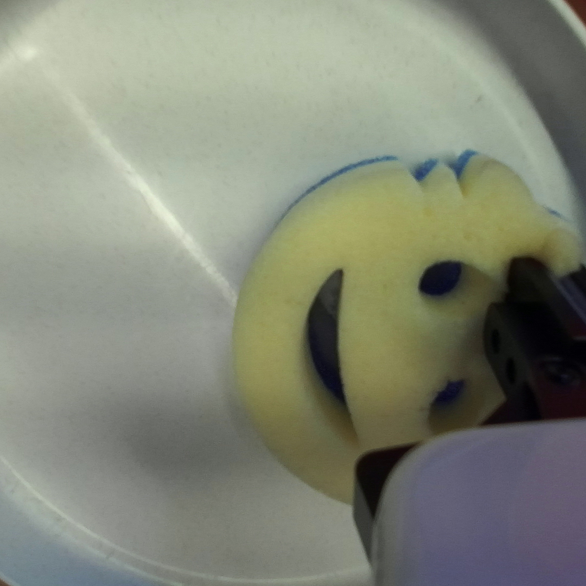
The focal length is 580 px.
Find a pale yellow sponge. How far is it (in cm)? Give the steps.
Location: (379, 224)
Endpoints: (263, 439), (520, 179)
Apparent size = √((520 - 263)² + (439 - 179)²) = 366 px
True size ≈ 10.4 cm
Depth = focal length × true size / apparent size = 580 × 10.4 / 366 = 16.5 cm
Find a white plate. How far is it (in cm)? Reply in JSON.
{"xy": [86, 139], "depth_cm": 17.7}
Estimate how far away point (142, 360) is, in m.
0.202
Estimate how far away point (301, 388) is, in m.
0.170
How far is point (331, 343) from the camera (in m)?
0.181
